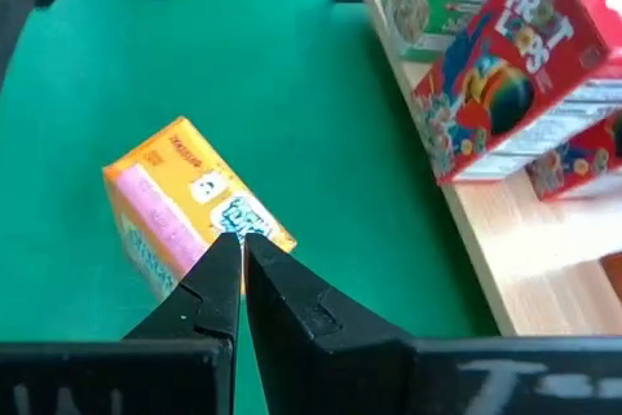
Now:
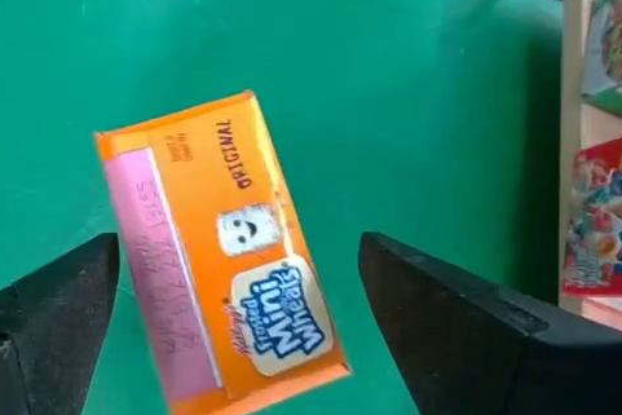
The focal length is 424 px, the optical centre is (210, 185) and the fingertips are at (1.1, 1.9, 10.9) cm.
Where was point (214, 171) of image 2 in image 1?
[178, 163]
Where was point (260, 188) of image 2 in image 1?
[207, 163]
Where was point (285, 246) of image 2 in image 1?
[231, 188]
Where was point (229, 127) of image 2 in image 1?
[177, 138]
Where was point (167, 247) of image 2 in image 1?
[167, 210]
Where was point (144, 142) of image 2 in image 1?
[132, 162]
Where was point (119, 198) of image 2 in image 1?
[130, 196]
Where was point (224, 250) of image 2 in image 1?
[199, 201]
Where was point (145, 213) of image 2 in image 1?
[148, 198]
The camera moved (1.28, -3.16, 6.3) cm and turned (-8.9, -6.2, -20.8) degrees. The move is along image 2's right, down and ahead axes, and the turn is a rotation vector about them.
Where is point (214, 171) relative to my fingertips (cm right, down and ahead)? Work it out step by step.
In image 1: (178, 163)
Lens distortion: small
Corrected for the turn = (178, 163) rotated by (8.9, 6.2, 20.8) degrees = (245, 95)
Shift in y = 95 - 171 = -76 px
Pixels from centre = 95 - 185 = -90 px
Depth = (focal length * move down - pixels from centre * move ahead) / shift = (424 * (-3.16) - (-90) * 6.3) / (-76) = (-1339.84 - (-567)) / (-76) = -772.84 / (-76) = 10.2 cm
Right of the camera = (x - centre x) * depth / focal length = (214 - 210) * 10.2 / 424 = 0.1 cm
Down from the camera = (y - centre y) * depth / focal length = (171 - 185) * 10.2 / 424 = -0.3 cm
From the fingertips = (right, down, depth) - fingertips = (0.1, -0.3, 10.2) - (1.1, 1.9, 10.9) = (-1.0, -2.2, -0.7) cm
Between the fingers? no
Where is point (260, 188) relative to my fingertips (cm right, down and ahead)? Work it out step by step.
In image 1: (207, 163)
Lens distortion: small
Corrected for the turn = (207, 163) rotated by (8.9, 6.2, 20.8) degrees = (273, 106)
Shift in y = 106 - 188 = -82 px
Pixels from centre = 106 - 185 = -79 px
Depth = (focal length * move down - pixels from centre * move ahead) / shift = (424 * (-3.16) - (-79) * 6.3) / (-82) = (-1339.84 - (-497.7)) / (-82) = -842.14 / (-82) = 10.3 cm
Right of the camera = (x - centre x) * depth / focal length = (260 - 210) * 10.3 / 424 = 1.2 cm
Down from the camera = (y - centre y) * depth / focal length = (188 - 185) * 10.3 / 424 = 0.1 cm
From the fingertips = (right, down, depth) - fingertips = (1.2, 0.1, 10.3) - (1.1, 1.9, 10.9) = (0.1, -1.8, -0.6) cm
Between the fingers? no
